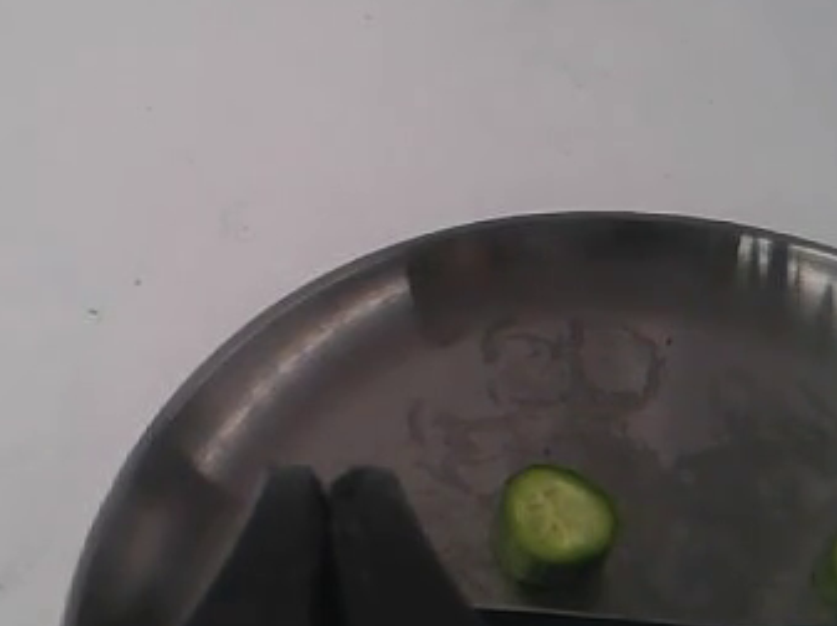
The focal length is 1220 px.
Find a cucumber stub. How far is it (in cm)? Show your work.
Pixel: (555, 515)
Endpoints: (539, 588), (568, 472)
Span in pixels = sqrt((568 - 539)**2 + (588 - 472)**2) = 120 px
True span ~ 2.6 cm
Depth = focal length * true span / span in pixels = 1220 * 2.6 / 120 = 26.4 cm
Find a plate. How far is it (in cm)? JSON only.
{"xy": [758, 386], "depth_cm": 30.1}
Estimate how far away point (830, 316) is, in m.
0.318
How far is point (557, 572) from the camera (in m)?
0.258
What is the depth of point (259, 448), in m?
0.282
